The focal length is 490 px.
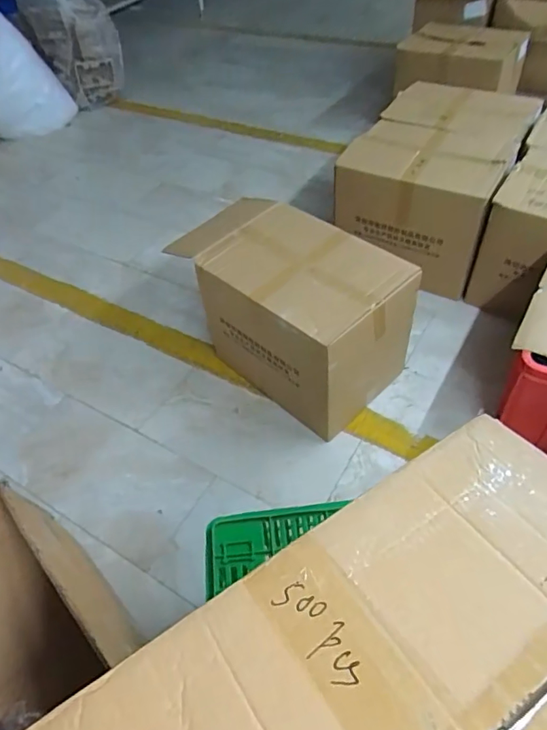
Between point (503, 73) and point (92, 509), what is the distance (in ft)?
6.893

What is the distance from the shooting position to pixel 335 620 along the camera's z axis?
371 mm

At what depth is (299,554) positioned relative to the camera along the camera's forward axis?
15.91 inches

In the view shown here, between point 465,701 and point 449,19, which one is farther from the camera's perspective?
point 449,19

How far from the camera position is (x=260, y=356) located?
134.8cm

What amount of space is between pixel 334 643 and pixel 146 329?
1.490 metres

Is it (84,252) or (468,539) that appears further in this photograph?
(84,252)

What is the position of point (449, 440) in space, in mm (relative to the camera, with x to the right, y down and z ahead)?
(169, 73, 469)

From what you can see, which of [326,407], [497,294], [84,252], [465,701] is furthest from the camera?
[84,252]

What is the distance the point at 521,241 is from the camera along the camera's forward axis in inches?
53.15

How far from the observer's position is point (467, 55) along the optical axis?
1.908 metres

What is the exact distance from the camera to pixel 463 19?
2.096 metres

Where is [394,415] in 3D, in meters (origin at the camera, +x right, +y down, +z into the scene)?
(0.353, 0.146, 1.422)

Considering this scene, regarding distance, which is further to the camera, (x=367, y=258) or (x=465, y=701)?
(x=367, y=258)

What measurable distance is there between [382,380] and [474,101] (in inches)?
41.29

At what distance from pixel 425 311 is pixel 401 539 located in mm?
1254

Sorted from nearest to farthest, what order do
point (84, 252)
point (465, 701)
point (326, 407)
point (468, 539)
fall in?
point (465, 701) → point (468, 539) → point (326, 407) → point (84, 252)

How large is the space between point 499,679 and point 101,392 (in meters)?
1.418

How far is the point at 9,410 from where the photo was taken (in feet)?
5.069

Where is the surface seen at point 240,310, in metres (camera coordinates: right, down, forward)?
(-0.086, -0.142, 1.274)

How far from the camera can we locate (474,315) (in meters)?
1.545

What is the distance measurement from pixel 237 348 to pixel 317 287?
0.349m

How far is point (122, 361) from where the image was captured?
1621 millimetres
